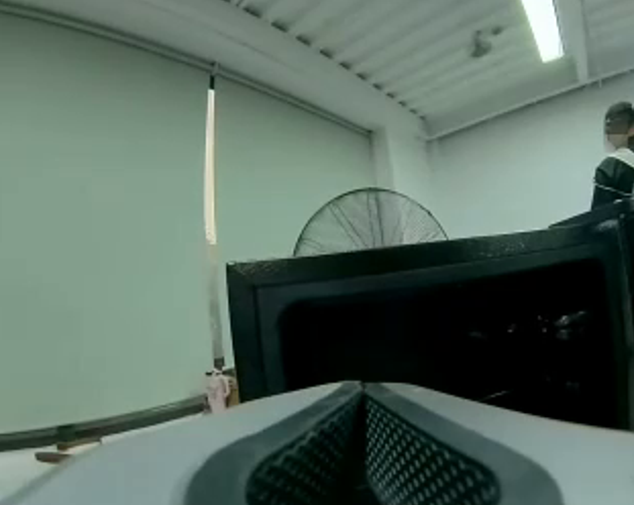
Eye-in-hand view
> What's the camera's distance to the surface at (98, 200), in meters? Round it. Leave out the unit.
1.35
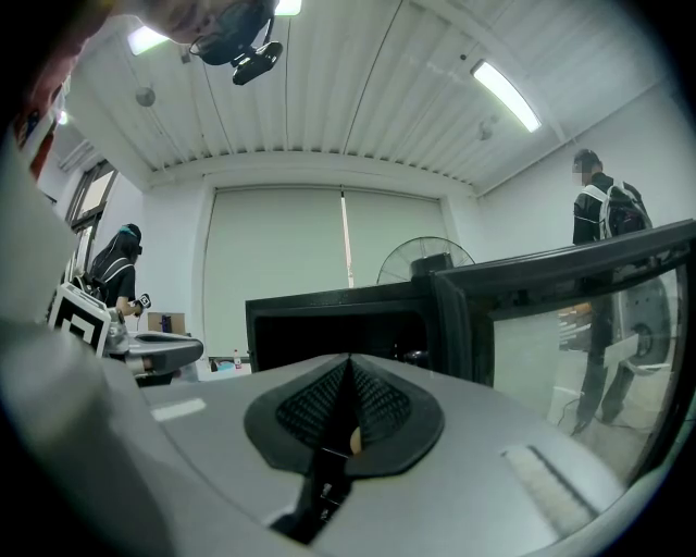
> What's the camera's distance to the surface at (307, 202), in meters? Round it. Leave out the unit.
1.92
